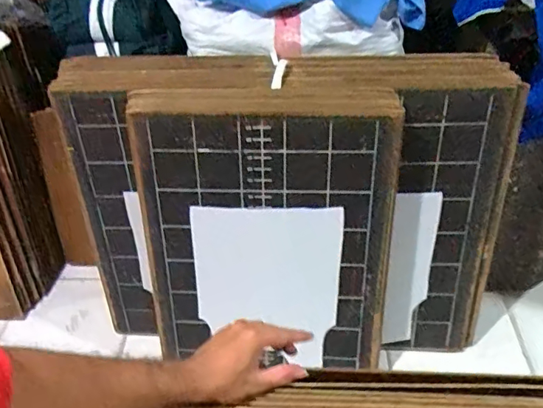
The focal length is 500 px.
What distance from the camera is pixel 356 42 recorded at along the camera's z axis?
1217mm

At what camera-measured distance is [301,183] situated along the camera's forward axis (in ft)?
3.827

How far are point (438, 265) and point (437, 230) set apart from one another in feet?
0.348

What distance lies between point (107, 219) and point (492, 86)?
1.047 meters

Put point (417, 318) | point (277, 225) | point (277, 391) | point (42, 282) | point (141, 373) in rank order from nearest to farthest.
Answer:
point (141, 373), point (277, 391), point (277, 225), point (417, 318), point (42, 282)

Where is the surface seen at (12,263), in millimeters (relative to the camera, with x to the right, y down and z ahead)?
(-873, 200, 1704)

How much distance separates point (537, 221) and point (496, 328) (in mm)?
348

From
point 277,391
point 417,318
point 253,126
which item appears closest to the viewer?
point 277,391

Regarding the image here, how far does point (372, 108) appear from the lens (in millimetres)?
1084

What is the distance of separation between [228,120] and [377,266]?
0.505 meters

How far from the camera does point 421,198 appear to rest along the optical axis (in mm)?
1277

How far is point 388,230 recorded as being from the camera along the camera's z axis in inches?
47.91

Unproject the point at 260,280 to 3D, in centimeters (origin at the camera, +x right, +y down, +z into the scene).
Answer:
(-3.0, 20.0, 131.5)

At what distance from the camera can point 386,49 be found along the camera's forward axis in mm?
1259

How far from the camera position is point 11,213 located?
1617mm

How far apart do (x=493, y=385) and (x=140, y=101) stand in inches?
34.86

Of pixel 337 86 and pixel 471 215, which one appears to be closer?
pixel 337 86

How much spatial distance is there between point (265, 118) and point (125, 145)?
14.50 inches

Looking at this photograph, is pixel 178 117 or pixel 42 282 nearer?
pixel 178 117

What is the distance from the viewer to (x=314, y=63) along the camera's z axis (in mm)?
1213

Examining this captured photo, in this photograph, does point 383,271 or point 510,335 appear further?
point 510,335

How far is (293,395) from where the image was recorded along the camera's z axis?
0.569 m

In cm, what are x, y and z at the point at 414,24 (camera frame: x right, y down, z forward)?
(35.1, -43.9, 122.2)
